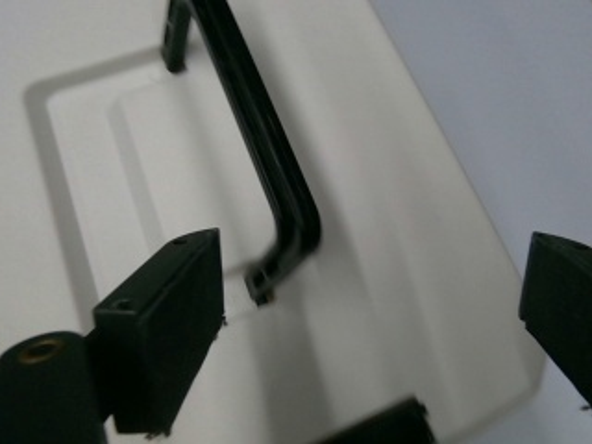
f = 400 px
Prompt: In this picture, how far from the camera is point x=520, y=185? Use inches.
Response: 11.7 in

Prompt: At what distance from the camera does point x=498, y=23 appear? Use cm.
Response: 33.8 cm

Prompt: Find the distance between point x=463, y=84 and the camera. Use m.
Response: 0.322 m

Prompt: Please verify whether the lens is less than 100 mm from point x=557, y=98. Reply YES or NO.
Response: NO

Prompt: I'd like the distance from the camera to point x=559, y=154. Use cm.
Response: 30.3 cm

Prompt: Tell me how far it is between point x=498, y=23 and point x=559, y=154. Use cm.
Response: 13.1 cm

